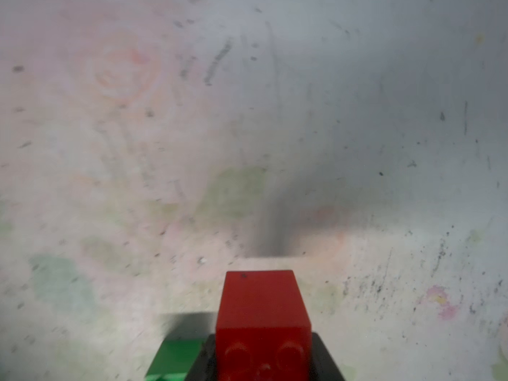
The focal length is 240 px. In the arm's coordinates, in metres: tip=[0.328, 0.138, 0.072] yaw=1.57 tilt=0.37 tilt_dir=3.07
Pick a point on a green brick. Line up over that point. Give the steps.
Green brick: at (178, 352)
Spot straight below the gripper: (259, 343)
Error right in the image ≈ -0.048 m
Error up in the image ≈ -0.040 m
Image right, in the arm's axes = (cos(yaw), sin(yaw)) = (cos(1.57), sin(1.57)) = (0.001, 1.000)
Image up, in the arm's axes = (-sin(yaw), cos(yaw)) = (-1.000, 0.001)
Move = error right × image right + error up × image up = -0.048 × (0.001, 1.000) + (-0.040) × (-1.000, 0.001) = (0.040, -0.048) m
New position = tip + move = (0.328, 0.138) + (0.040, -0.048) = (0.368, 0.090) m
Length of the move = √(0.040² + (-0.048)²) = 0.062 m
Already lined up (within 0.02 m)? 0.062 ≥ 0.02, so no
